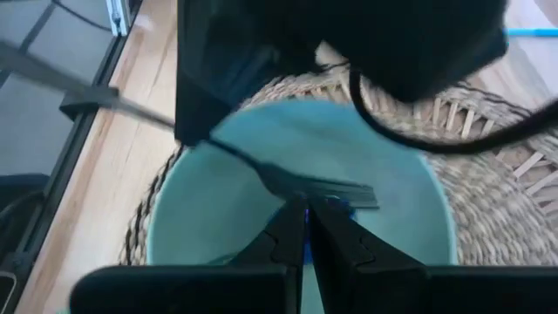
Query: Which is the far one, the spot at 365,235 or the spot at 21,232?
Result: The spot at 21,232 is the more distant one.
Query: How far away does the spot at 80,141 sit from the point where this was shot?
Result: The spot at 80,141 sits about 11.3 inches away.
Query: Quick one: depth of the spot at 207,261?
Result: Maybe 6.4 inches.
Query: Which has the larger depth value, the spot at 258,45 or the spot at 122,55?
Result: The spot at 122,55 is further.
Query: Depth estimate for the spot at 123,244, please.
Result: 8.8 inches.
